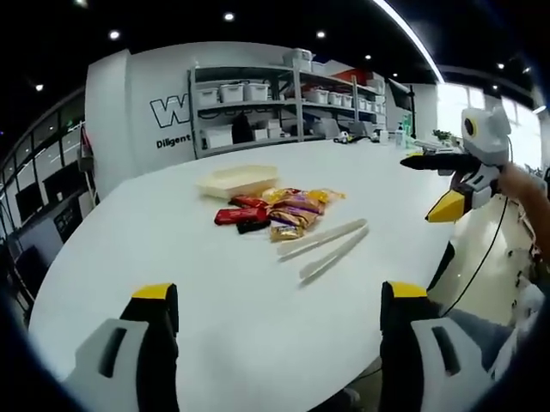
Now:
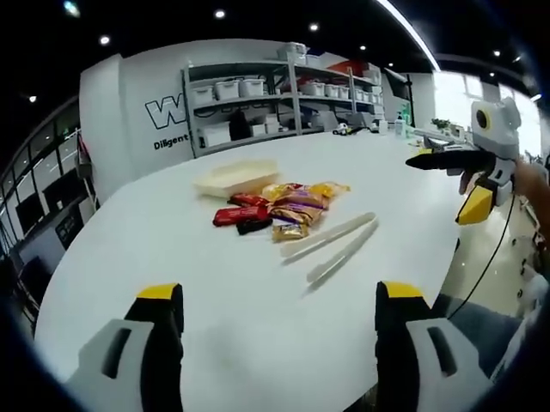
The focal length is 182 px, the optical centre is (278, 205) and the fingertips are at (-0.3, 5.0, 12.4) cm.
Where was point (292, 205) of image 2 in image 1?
[290, 208]
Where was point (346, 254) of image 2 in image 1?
[337, 255]
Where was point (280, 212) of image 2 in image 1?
[278, 214]
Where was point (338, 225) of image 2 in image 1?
[331, 228]
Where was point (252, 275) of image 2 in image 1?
[249, 271]
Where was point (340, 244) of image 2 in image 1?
[332, 246]
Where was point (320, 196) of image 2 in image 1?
[317, 201]
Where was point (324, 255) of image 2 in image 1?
[316, 255]
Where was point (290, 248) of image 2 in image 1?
[285, 248]
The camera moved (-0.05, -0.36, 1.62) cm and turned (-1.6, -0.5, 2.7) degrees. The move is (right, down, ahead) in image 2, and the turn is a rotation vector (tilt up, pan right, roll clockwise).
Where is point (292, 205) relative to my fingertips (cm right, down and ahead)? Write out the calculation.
Match in image 1: (290, 208)
Lens distortion: small
Corrected for the turn = (290, 208) rotated by (1.6, 0.5, -2.7) degrees = (292, 202)
Parallax in y = 202 - 205 = -3 px, too small to triangulate
Depth ≈ 26.3 cm
Right of the camera = (x - centre x) × depth / focal length = (292 - 278) × 26.3 / 182 = 2.0 cm
Down from the camera = (y - centre y) × depth / focal length = (205 - 205) × 26.3 / 182 = 0.0 cm
Offset = (right, down, depth) - fingertips = (2.0, 0.0, 26.3) - (-0.3, 5.0, 12.4) = (2.3, -5.0, 13.9) cm
Between the fingers? no
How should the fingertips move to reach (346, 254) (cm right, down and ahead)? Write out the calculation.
Match in image 1: (337, 255)
Lens distortion: small
Corrected for the turn = (337, 255) rotated by (1.6, 0.5, -2.7) degrees = (341, 247)
Parallax in y = 247 - 254 = -7 px, too small to triangulate
Depth ≈ 18.2 cm
Right of the camera ≈ 7.4 cm
Down from the camera ≈ 5.3 cm
Offset = (right, down, depth) - fingertips = (7.4, 5.3, 18.2) - (-0.3, 5.0, 12.4) = (7.7, 0.3, 5.8) cm
Between the fingers? no
